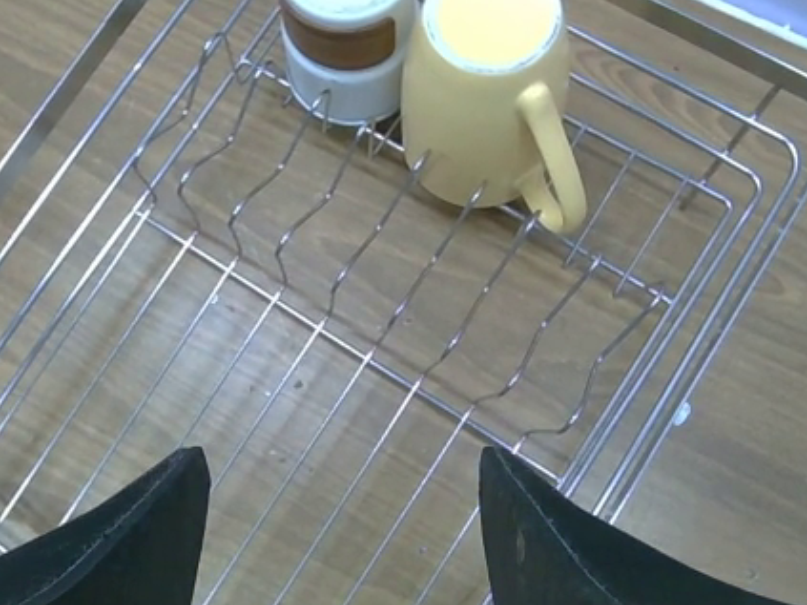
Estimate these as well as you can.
Prompt: Name the horizontal side of the rack at (189,262), as seen in the picture, where the gripper is.
A: right
B: left
Response: A

Prompt: Which way along the image's horizontal axis does the rack at (189,262) need to go to meet the yellow mug? Choose left or right.
A: right
B: left
Response: A

Prompt: With the rack at (189,262) as the destination, does the yellow mug travel closer to the camera or farther from the camera?
A: farther
B: closer
Response: A

Prompt: To get the yellow mug to the rack at (189,262), which way does it have to go in the frame: down or up?
A: up
B: down
Response: B

